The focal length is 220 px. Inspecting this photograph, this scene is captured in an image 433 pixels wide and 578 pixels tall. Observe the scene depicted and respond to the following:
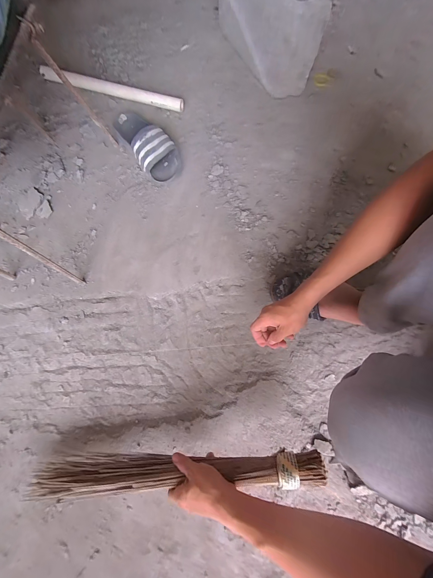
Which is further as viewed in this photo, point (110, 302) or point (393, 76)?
point (393, 76)

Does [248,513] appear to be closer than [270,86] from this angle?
Yes

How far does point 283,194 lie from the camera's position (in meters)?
0.613

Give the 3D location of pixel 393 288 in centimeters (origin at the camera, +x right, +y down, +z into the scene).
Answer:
(24.0, -0.1, 29.7)

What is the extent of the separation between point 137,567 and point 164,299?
51.1cm

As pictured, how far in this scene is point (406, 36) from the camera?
0.758 m

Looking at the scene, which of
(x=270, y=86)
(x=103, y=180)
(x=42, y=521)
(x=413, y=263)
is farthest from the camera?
(x=270, y=86)

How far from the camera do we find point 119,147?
62.9cm

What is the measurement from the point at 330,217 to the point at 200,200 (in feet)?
1.172

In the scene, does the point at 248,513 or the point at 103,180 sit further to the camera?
the point at 103,180

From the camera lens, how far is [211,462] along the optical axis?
14.98 inches

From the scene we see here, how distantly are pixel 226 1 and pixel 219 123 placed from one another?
36.0cm

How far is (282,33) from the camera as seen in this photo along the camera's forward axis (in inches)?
22.32

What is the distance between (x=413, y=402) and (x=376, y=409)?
35 millimetres

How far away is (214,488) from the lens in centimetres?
32.8

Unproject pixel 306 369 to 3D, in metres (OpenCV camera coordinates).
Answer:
(0.206, 0.185, 0.503)

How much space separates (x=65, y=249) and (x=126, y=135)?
371 millimetres

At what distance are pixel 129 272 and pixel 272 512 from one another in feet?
1.684

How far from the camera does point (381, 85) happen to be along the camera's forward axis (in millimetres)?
716

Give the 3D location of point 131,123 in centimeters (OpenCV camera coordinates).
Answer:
(-24.6, -47.9, 63.5)

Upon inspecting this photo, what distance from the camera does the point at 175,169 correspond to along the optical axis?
0.608 meters

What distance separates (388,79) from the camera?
0.721 meters

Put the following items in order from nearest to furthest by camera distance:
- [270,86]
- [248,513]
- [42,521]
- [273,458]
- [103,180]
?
1. [248,513]
2. [273,458]
3. [42,521]
4. [103,180]
5. [270,86]
